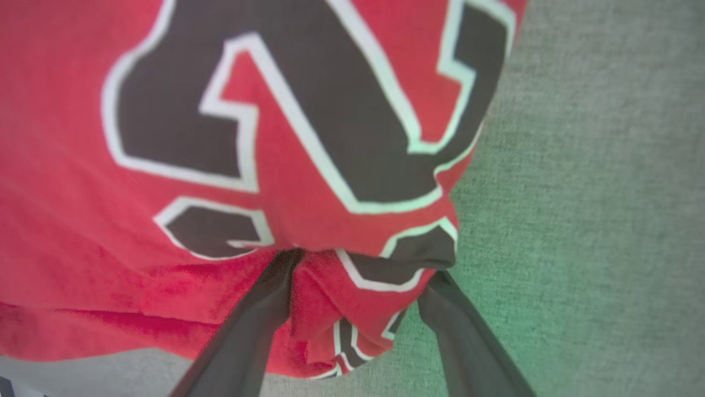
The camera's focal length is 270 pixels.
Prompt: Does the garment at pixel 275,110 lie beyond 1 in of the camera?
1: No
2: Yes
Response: 2

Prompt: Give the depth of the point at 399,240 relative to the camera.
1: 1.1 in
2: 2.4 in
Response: 2

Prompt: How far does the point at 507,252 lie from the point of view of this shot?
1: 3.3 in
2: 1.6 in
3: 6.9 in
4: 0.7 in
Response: 1

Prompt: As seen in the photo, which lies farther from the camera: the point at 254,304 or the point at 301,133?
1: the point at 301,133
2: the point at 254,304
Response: 2

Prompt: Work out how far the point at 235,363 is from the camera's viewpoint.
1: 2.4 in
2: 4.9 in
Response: 1

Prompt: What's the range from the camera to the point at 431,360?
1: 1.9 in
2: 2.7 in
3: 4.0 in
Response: 3

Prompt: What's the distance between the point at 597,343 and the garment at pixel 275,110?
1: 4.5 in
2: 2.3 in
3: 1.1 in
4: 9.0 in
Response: 1

